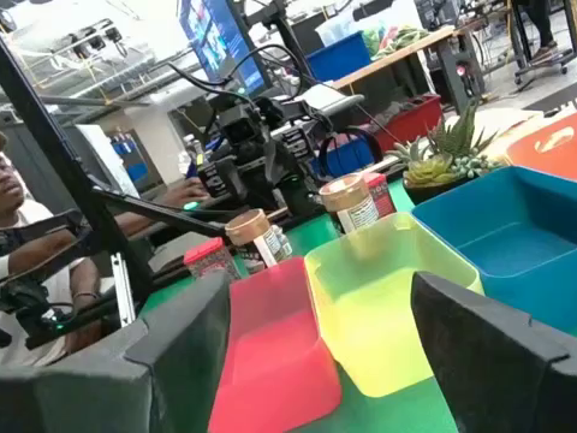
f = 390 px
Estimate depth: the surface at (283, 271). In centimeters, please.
46.0 cm.
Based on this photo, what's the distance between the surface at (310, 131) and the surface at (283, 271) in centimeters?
26.2 cm.
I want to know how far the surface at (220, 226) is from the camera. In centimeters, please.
77.0 cm.
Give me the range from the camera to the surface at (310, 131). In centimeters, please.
62.6 cm.
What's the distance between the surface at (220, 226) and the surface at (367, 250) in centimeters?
38.8 cm.
